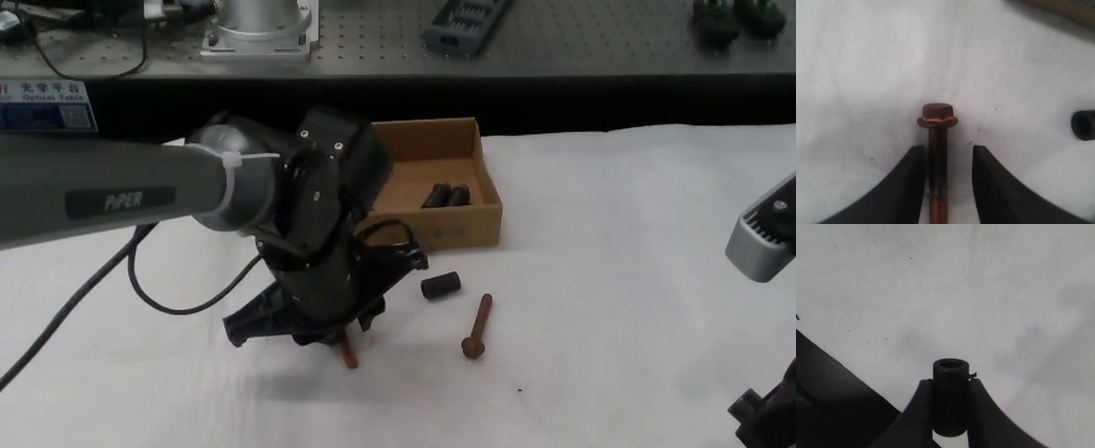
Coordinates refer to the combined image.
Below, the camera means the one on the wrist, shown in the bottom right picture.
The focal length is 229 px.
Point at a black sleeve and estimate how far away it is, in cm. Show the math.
Location: (950, 394)
Edges: (953, 358), (953, 436)
Apparent span = 436 - 358 = 78 px
Actual span ≈ 3.6 cm
Distance from the camera = focal length · actual span / apparent span = 229 · 3.6 / 78 = 10.6 cm
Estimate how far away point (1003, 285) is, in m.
0.29
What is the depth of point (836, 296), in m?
0.30
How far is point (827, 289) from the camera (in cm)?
30.5
